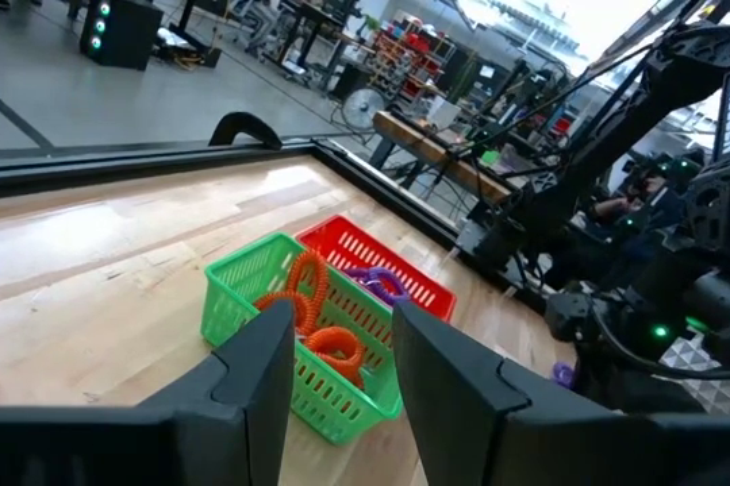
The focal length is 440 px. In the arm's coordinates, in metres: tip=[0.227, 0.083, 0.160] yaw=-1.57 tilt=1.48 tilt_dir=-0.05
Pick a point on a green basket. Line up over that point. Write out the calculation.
Green basket: pixel (341, 411)
Where the gripper would land: below the picture
Gap right in the picture ~ 0.072 m
Gap up in the picture ~ 0.109 m
Picture right, in the arm's axes = (cos(yaw), sin(yaw)) = (cos(-1.57), sin(-1.57)) = (0.001, -1.000)
Picture up, in the arm's axes = (-sin(yaw), cos(yaw)) = (1.000, 0.001)
Move = gap right * picture right + gap up * picture up = 0.072 * (0.001, -1.000) + 0.109 * (1.000, 0.001) = (0.109, -0.072) m
Goal = tip + move = (0.227, 0.083) + (0.109, -0.072) = (0.336, 0.011) m
Length of the move = sqrt(0.109**2 + (-0.072)**2) = 0.131 m
Lined up before moving (within 0.02 m)? 0.131 >= 0.02, so no
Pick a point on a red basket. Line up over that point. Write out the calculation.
Red basket: pixel (350, 249)
Where the gripper would land: below the picture
Gap right in the picture ~ 0.089 m
Gap up in the picture ~ 0.326 m
Picture right, in the arm's axes = (cos(yaw), sin(yaw)) = (cos(-1.57), sin(-1.57)) = (0.001, -1.000)
Picture up, in the arm's axes = (-sin(yaw), cos(yaw)) = (1.000, 0.001)
Move = gap right * picture right + gap up * picture up = 0.089 * (0.001, -1.000) + 0.326 * (1.000, 0.001) = (0.326, -0.089) m
Goal = tip + move = (0.227, 0.083) + (0.326, -0.089) = (0.553, -0.006) m
Length of the move = sqrt(0.326**2 + (-0.089)**2) = 0.338 m
Lined up before moving (within 0.02 m)? 0.338 >= 0.02, so no
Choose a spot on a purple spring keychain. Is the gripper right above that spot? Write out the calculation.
Purple spring keychain: pixel (380, 276)
Where the gripper would land: below the picture
Gap right in the picture ~ 0.112 m
Gap up in the picture ~ 0.273 m
Picture right, in the arm's axes = (cos(yaw), sin(yaw)) = (cos(-1.57), sin(-1.57)) = (0.001, -1.000)
Picture up, in the arm's axes = (-sin(yaw), cos(yaw)) = (1.000, 0.001)
Move = gap right * picture right + gap up * picture up = 0.112 * (0.001, -1.000) + 0.273 * (1.000, 0.001) = (0.273, -0.112) m
Goal = tip + move = (0.227, 0.083) + (0.273, -0.112) = (0.500, -0.029) m
Length of the move = sqrt(0.273**2 + (-0.112)**2) = 0.295 m
Lined up (within 0.02 m)? 0.295 >= 0.02, so no
